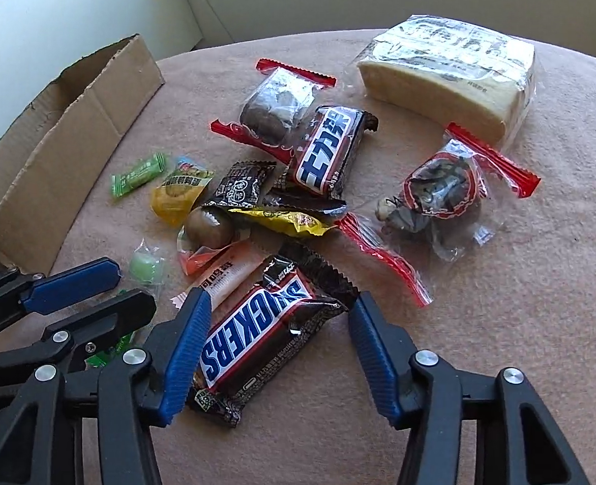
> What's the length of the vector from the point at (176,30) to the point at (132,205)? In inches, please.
about 24.2 in
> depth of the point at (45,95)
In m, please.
about 0.258 m
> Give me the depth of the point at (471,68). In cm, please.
about 13.2 cm
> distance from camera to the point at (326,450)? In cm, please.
about 9.6 cm
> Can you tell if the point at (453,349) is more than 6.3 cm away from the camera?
yes
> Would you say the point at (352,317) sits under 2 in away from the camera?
no
